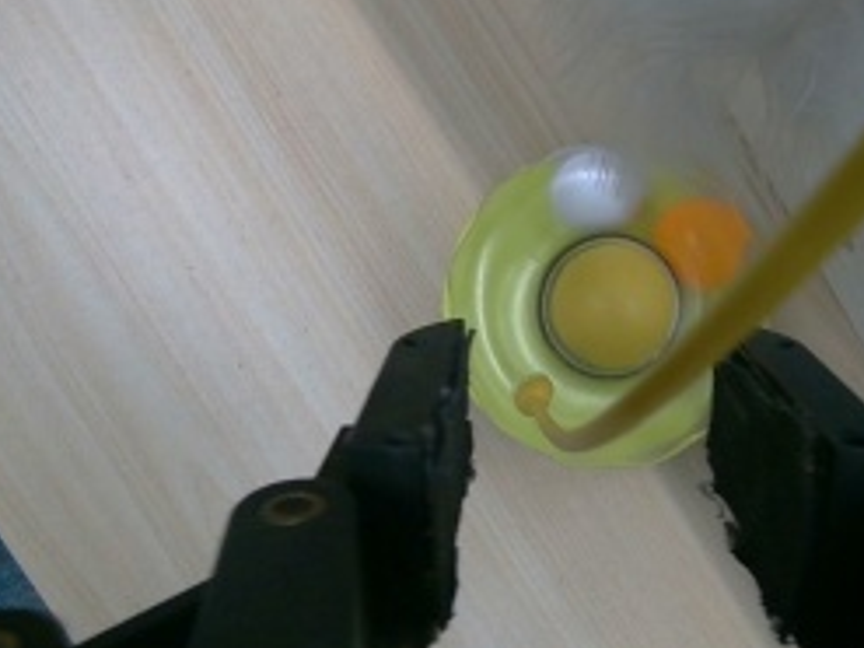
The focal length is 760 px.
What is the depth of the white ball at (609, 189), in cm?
19.2
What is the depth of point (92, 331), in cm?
24.2
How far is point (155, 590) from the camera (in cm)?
24.6
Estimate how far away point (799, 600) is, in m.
0.08
